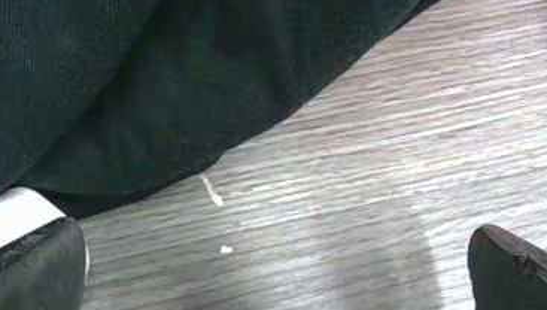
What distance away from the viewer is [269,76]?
0.13m

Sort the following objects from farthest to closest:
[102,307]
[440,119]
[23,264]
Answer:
[440,119] → [102,307] → [23,264]

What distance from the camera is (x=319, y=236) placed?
182 millimetres

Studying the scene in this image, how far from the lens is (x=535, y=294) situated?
0.11 metres

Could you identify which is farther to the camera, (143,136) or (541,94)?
(541,94)

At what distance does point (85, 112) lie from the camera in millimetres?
144

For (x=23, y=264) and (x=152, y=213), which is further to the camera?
(x=152, y=213)

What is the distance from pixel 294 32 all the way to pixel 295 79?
11mm

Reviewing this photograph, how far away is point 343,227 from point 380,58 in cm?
5.6

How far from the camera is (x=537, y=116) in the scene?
0.20m

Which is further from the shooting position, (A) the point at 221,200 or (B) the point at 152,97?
(A) the point at 221,200

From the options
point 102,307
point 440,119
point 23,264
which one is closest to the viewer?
point 23,264

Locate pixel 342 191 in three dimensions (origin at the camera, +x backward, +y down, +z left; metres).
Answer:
(-0.186, 0.011, -0.020)

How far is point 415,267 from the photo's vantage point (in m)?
0.18

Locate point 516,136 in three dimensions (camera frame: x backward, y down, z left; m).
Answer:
(-0.194, -0.006, -0.074)

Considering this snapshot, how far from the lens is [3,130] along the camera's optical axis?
0.14 metres

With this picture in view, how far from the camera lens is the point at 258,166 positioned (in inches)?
7.42

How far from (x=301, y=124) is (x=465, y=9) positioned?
6.8 cm

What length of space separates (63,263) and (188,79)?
47 millimetres

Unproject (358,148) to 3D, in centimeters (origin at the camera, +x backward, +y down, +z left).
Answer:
(-19.1, -0.2, -2.5)

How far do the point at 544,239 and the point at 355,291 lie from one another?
57mm

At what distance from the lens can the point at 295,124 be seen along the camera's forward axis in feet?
0.64

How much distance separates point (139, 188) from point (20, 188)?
0.03 metres
